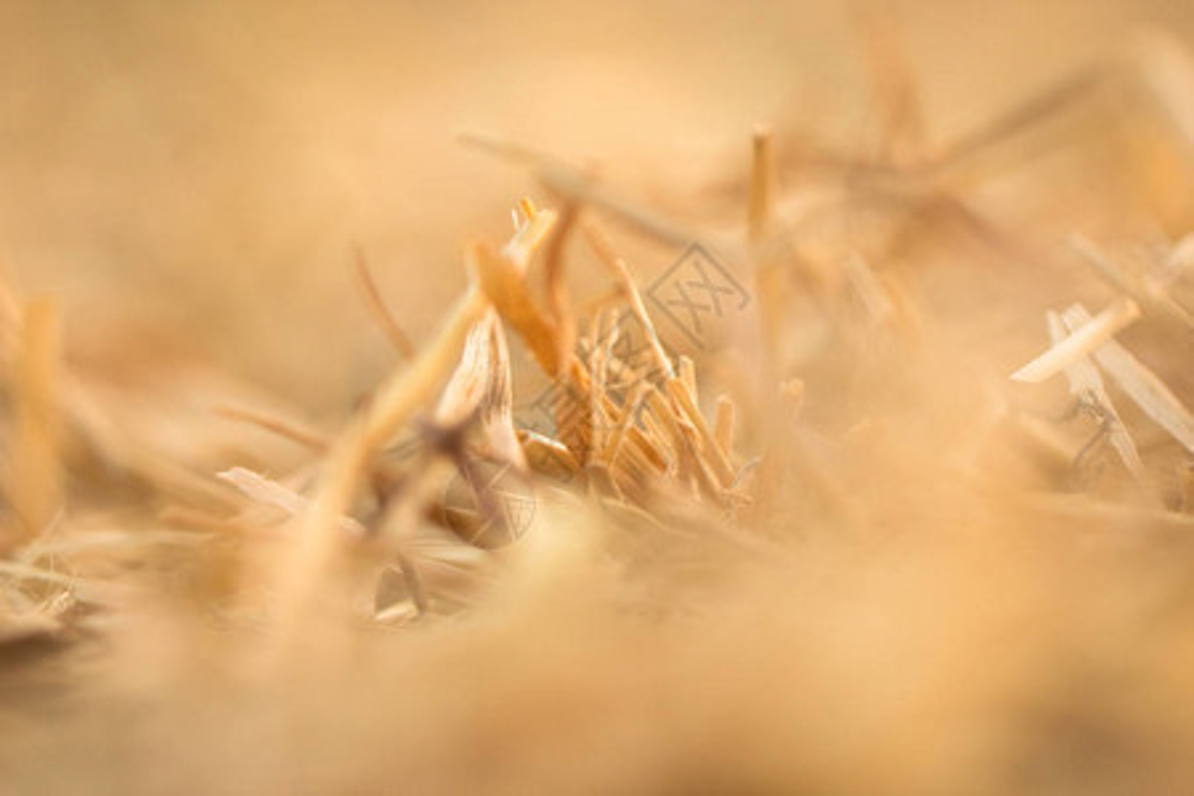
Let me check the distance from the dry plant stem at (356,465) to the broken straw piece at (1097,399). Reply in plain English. From the dry plant stem at (356,465) to the broken straw piece at (1097,399) it is 6.1 inches.
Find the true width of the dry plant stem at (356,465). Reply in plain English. In reality, the dry plant stem at (356,465) is 0.3 inches wide.
